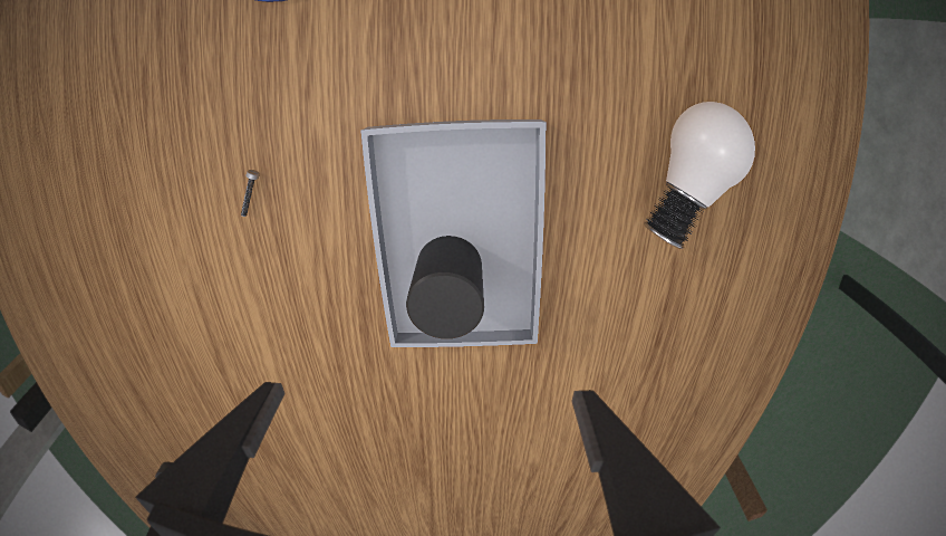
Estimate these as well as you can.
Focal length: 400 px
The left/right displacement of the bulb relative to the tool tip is 5 inches right.
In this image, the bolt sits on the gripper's left.
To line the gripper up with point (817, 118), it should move 9 inches right and 3 inches up.
